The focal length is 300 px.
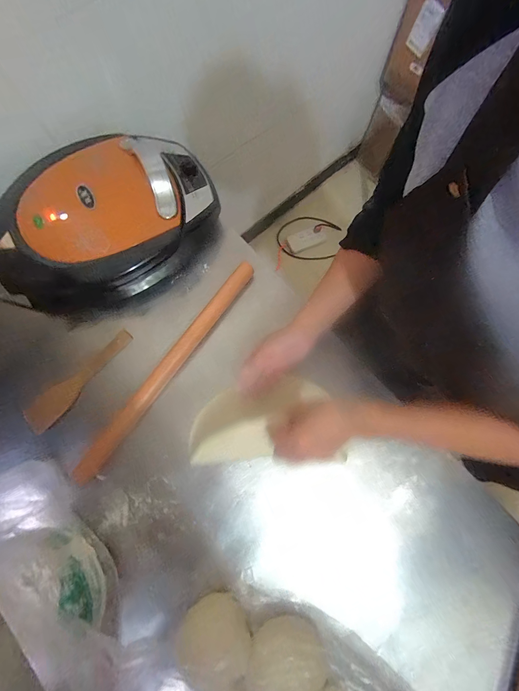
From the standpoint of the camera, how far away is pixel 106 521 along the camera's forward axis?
0.514 meters

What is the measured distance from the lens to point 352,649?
453mm

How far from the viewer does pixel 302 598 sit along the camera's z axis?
488 millimetres

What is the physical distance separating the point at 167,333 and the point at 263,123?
33.41 inches

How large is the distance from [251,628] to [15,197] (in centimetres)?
86.1

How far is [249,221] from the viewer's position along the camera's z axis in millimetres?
1355

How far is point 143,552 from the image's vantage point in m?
0.507

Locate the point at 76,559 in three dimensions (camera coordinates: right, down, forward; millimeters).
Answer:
(-262, 307, 424)

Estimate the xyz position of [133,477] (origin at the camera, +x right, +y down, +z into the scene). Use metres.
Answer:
(-0.224, 0.236, 0.529)

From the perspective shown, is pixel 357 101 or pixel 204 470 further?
pixel 357 101

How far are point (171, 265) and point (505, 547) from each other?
0.785 meters

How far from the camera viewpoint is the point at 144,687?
1.403 ft

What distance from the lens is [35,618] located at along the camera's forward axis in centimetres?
40.9

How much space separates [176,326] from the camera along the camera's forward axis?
0.659 m

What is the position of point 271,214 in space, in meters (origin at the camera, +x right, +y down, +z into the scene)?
(0.061, -0.648, 1.470)

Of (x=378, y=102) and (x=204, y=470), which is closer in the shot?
(x=204, y=470)

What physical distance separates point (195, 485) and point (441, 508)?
464mm

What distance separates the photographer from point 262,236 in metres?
1.473

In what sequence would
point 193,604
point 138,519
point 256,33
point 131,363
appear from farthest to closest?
point 256,33
point 131,363
point 138,519
point 193,604

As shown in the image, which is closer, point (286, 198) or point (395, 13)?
point (395, 13)

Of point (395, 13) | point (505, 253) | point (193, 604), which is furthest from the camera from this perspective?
point (395, 13)

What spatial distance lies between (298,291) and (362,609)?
1167 millimetres
